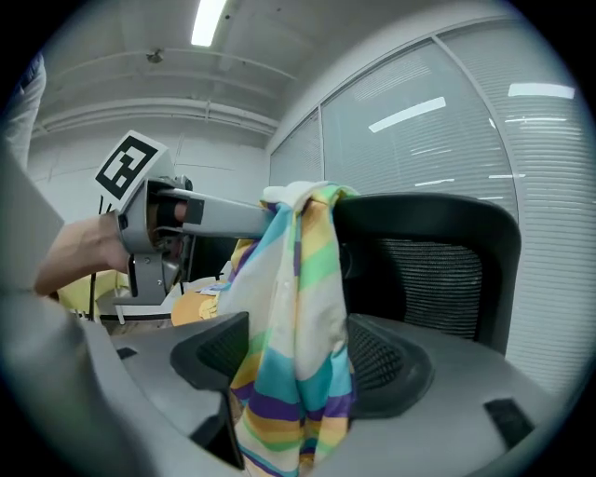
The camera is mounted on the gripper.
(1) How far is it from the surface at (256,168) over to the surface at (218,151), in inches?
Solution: The distance is about 25.2 inches.
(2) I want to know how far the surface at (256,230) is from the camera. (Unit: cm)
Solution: Close to 12.8 centimeters.
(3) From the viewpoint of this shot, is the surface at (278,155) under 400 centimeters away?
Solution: Yes.
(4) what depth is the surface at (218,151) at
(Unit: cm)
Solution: The depth is 172.2 centimeters.
